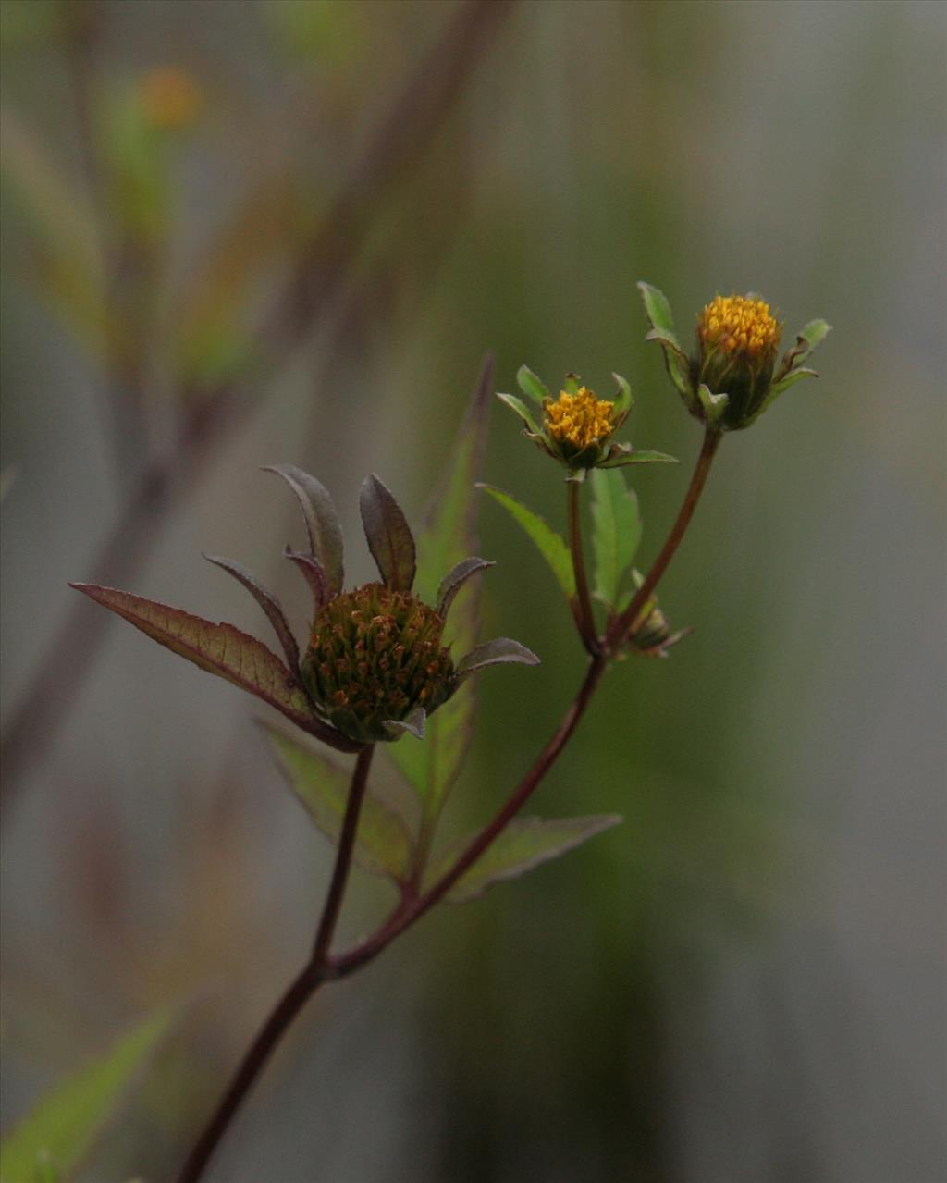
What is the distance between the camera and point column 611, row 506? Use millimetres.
Roughly 179 millimetres from the viewpoint.
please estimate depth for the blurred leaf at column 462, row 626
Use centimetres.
18.0 centimetres from the camera.
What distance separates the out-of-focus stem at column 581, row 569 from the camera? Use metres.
It's about 0.165 metres away.
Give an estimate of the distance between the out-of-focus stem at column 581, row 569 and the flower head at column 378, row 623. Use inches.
roughly 0.7 inches
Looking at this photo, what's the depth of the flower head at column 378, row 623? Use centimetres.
It's about 16.5 centimetres away.
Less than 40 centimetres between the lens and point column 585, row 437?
Yes
